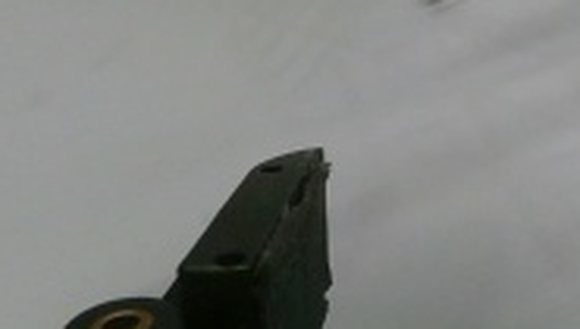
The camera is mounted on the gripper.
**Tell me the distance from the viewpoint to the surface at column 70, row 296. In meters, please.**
0.149 m.

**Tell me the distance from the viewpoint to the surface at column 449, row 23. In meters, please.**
0.178 m.

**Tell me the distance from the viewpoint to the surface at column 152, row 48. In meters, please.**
0.185 m.

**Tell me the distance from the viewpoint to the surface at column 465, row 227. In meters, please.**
0.145 m.

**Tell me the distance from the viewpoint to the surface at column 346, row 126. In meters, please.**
0.164 m.

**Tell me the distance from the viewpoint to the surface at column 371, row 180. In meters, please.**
0.155 m.

